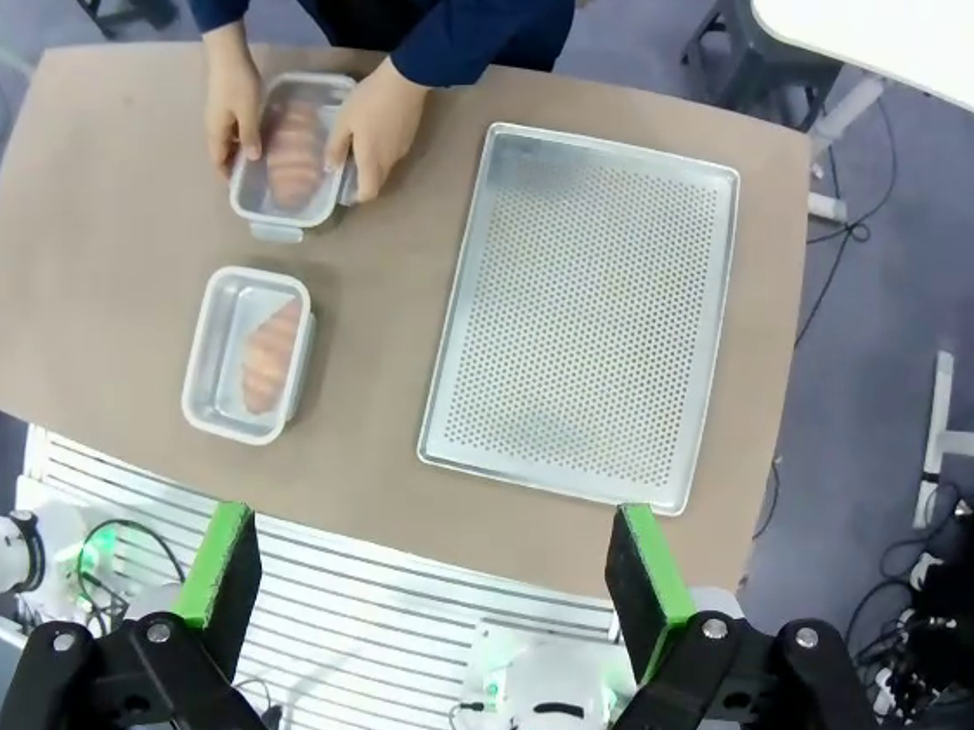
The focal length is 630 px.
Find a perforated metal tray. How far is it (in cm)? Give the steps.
Position in the image: (579, 314)
Opposite edges: (549, 490), (624, 144)
Apparent size = √((624 − 549)² + (490 − 144)²) = 354 px
True size ≈ 41.0 cm
Depth = focal length × true size ÷ apparent size = 630 × 41.0 ÷ 354 = 73.0 cm
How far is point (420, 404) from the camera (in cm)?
71.0
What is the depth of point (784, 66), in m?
1.148
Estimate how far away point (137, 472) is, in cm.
90.8
